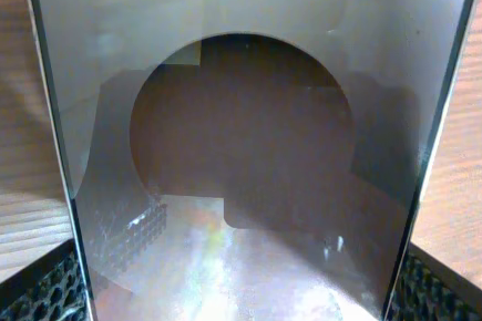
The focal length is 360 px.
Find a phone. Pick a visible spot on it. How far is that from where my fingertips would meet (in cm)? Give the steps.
Where the fingertips would meet: pixel (236, 261), depth ≈ 9.5 cm
Phone: pixel (250, 52), depth ≈ 6.5 cm
Ahead = object depth - fingertip depth = 6.5 - 9.5 = -3.0 cm
Right of the fingertips ≈ 0.3 cm
Down from the fingertips ≈ -4.9 cm
Distance = √(ahead² + right² + down²) = √((-3.0)² + 0.3² + (-4.9)²) = 5.8 cm
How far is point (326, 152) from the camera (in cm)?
7.4
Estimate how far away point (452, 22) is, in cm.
6.3
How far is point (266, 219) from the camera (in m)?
0.08
